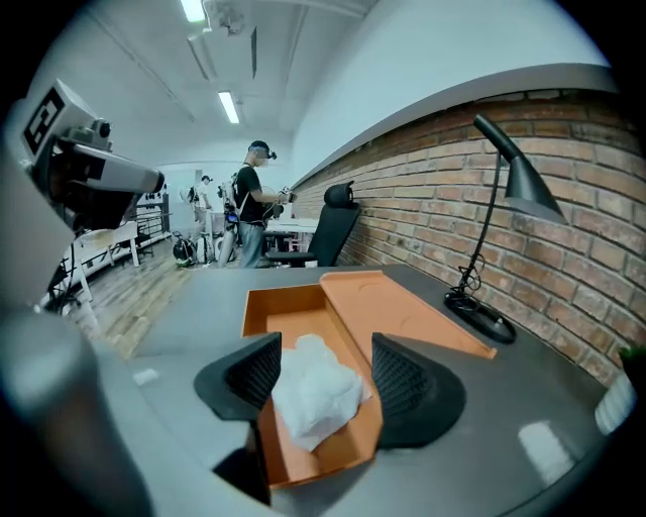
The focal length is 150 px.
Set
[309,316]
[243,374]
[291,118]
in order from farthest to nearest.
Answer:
[291,118], [309,316], [243,374]

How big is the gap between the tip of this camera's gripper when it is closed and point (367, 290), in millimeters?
172

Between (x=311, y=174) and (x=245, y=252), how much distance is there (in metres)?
1.39

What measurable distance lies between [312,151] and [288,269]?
6.002 ft

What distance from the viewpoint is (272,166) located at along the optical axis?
3.68m

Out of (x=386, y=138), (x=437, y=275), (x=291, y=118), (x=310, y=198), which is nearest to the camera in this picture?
(x=437, y=275)

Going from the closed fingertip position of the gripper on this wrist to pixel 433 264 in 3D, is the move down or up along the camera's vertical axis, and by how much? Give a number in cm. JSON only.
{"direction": "up", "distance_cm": 3.1}

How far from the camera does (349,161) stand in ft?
3.81

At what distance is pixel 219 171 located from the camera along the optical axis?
3.45 metres

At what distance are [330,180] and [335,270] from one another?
136.0 cm

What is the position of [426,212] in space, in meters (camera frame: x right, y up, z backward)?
(0.442, 0.197, -0.570)

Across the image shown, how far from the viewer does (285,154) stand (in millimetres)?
3633

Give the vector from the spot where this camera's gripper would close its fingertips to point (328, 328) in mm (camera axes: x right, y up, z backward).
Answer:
(16, -68, -144)

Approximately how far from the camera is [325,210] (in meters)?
1.23

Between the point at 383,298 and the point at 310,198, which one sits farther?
the point at 310,198

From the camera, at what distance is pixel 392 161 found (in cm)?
72.9

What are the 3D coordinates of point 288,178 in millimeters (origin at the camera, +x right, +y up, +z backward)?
(-962, 2213, -3889)

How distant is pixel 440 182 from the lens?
19.30 inches

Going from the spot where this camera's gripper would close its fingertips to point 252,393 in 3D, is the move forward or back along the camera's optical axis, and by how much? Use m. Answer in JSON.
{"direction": "back", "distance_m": 0.050}

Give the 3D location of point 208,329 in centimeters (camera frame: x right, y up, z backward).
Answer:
(-20.9, -13.0, -22.7)

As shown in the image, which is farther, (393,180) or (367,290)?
(393,180)

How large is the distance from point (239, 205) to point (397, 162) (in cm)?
130.6

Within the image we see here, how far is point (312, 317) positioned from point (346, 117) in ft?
4.32

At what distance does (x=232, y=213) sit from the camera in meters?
1.29

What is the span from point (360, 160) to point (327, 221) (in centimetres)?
53.1

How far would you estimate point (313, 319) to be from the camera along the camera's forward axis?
0.885 ft

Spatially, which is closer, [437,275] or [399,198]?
[437,275]
